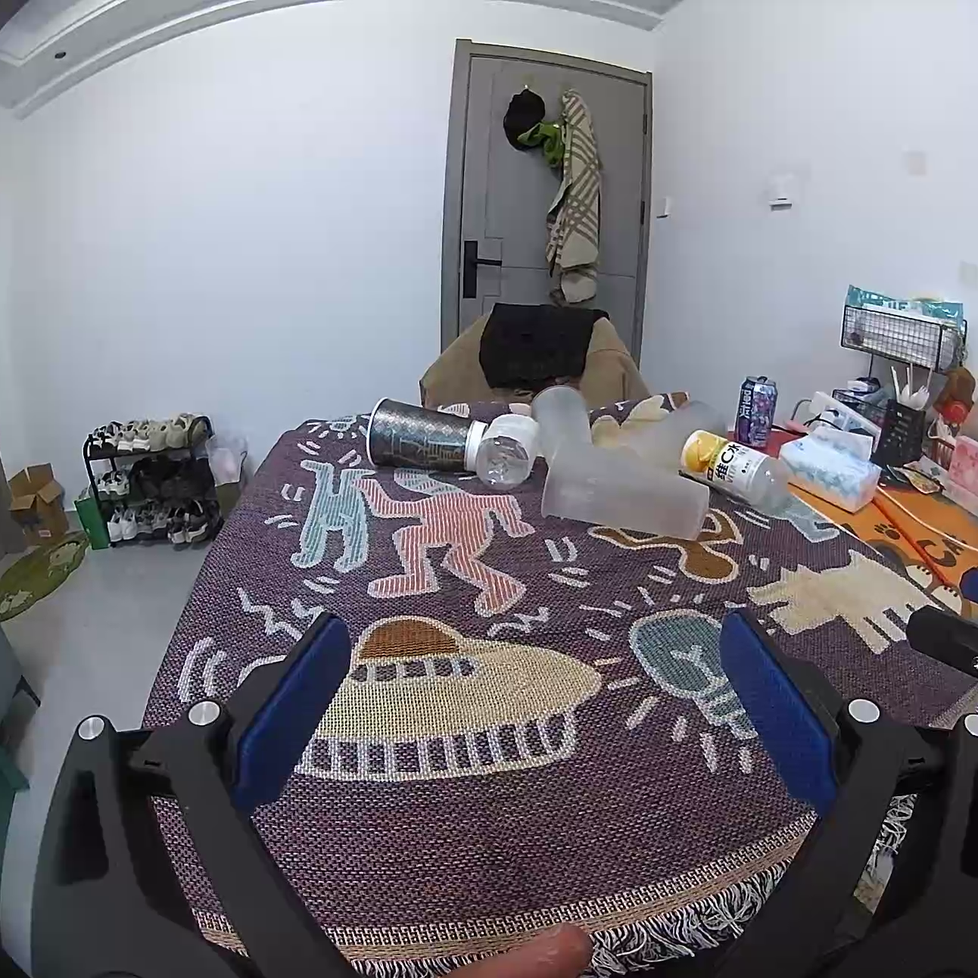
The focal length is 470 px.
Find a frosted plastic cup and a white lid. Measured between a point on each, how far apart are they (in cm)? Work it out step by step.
Frosted plastic cup: pixel (606, 487), depth: about 43.4 cm
White lid: pixel (476, 425), depth: about 55.2 cm
Offset in the image plane: about 15.5 cm
Depth offset = 55.2 - 43.4 = 11.8 cm
Straight-line distance = sqrt(offset in the image plane^2 + depth offset^2) = sqrt(15.5^2 + 11.8^2) = 19.5 cm
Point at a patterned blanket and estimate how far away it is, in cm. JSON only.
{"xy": [534, 746], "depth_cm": 23.2}
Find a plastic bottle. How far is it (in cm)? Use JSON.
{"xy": [736, 469], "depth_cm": 50.5}
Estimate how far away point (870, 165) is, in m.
0.720
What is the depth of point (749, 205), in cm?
120.0
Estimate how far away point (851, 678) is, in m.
0.264
